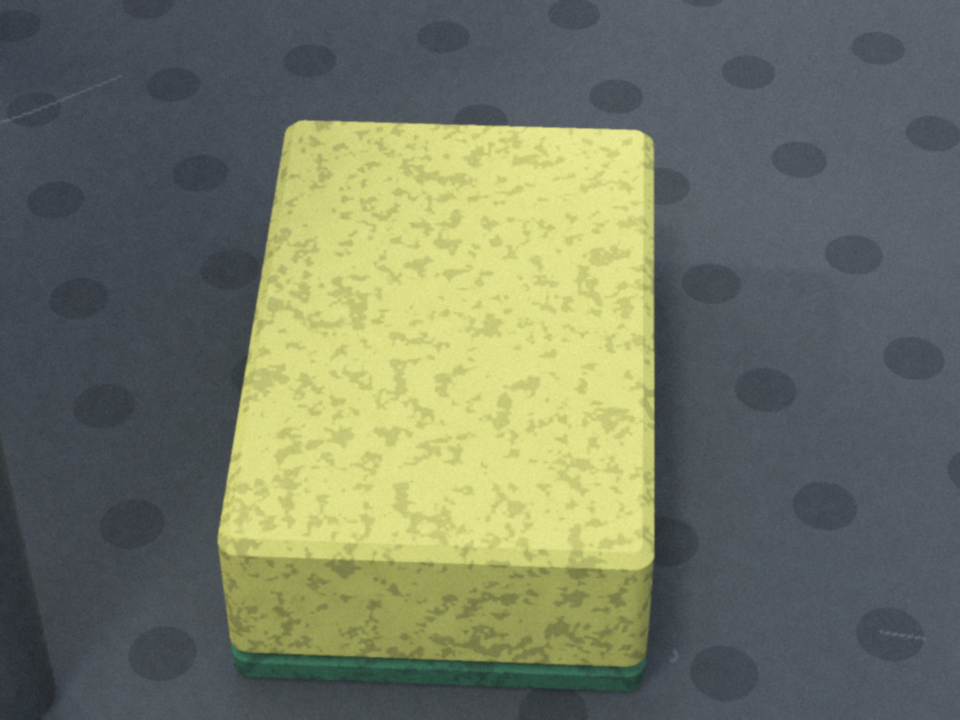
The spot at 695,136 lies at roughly 51.4 centimetres from the camera.
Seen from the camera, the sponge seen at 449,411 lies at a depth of 40.8 centimetres.
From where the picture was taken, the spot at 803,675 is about 41.2 centimetres away.
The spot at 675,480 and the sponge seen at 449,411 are 5.7 centimetres apart.
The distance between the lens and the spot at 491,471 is 39.8 centimetres.
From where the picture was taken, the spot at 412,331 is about 42.1 centimetres away.
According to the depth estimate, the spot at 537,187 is 44.8 centimetres from the camera.
